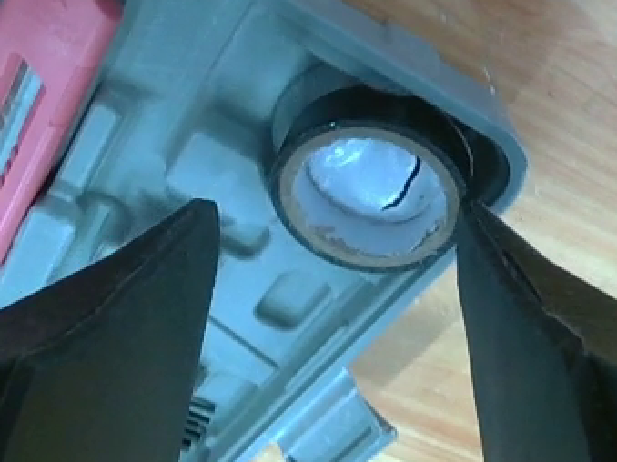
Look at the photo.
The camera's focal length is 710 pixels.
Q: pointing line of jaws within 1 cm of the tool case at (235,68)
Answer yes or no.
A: No.
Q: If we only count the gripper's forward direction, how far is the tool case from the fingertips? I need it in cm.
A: 3.1 cm along the approach axis.
